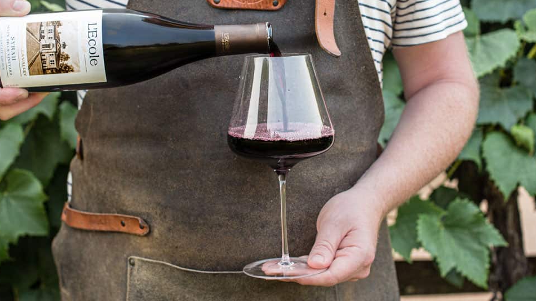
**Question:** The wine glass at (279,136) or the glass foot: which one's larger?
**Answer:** the wine glass

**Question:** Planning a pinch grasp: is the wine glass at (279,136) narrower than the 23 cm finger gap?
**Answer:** yes

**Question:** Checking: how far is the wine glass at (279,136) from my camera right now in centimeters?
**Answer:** about 106.6 cm

